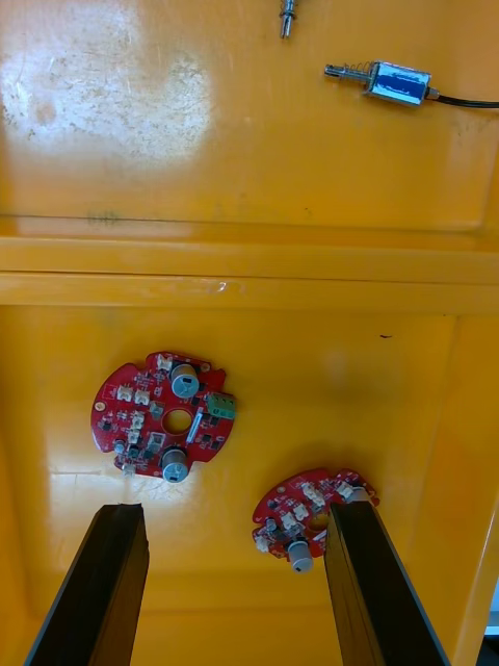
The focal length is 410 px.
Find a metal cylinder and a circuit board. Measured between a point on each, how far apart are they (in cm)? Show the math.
Metal cylinder: at (174, 465), depth ≈ 26.2 cm
Circuit board: at (132, 412), depth ≈ 25.7 cm
Gap in the image plane ≈ 4.3 cm
Depth gap = 26.2 − 25.7 = 0.5 cm
Total distance = √(gap in the image plane² + depth gap²) = √(4.3² + 0.5²) = 4.3 cm
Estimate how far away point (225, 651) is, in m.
0.314
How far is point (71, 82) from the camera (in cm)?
21.4
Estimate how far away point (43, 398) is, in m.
0.266
